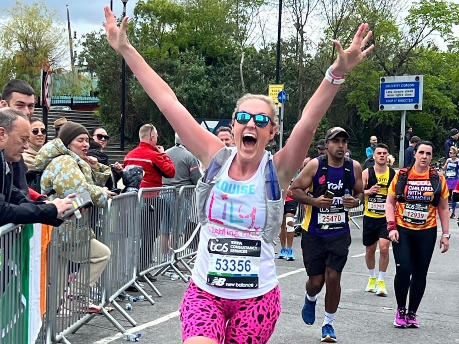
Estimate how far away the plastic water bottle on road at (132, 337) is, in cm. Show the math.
Endpoints: (122, 336), (141, 337)
Real size ≈ 17.0 cm
Size in the image = √((141 − 122)² + (337 − 336)²) = 19 px
Focal length ≈ 680 px
Distance from the camera = focal length × real size ÷ size in the image = 680 × 17.0 ÷ 19 = 608.4 cm
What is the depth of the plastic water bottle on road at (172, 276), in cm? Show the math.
Endpoints: (166, 271), (179, 280)
Real size ≈ 22.1 cm
Size in the image = √((179 − 166)² + (280 − 271)²) = 16 px
Distance from the camera = focal length × real size ÷ size in the image = 680 × 22.1 ÷ 16 = 939.3 cm
